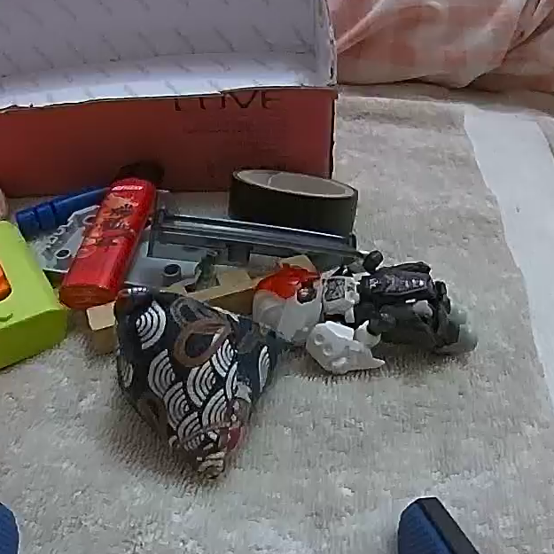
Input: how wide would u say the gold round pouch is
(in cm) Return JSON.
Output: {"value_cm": null}
